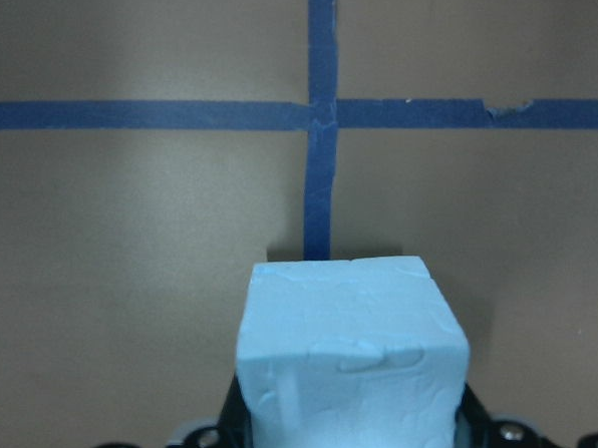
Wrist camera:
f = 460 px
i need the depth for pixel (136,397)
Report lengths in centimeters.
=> It's about 20.5 cm away.
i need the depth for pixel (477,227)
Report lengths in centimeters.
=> It's about 16.8 cm away.
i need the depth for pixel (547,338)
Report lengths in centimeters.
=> It's about 18.0 cm away.
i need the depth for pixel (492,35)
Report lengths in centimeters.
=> It's about 14.6 cm away.
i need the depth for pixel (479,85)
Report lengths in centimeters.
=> It's about 15.2 cm away.
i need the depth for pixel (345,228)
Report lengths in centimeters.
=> It's about 17.2 cm away.
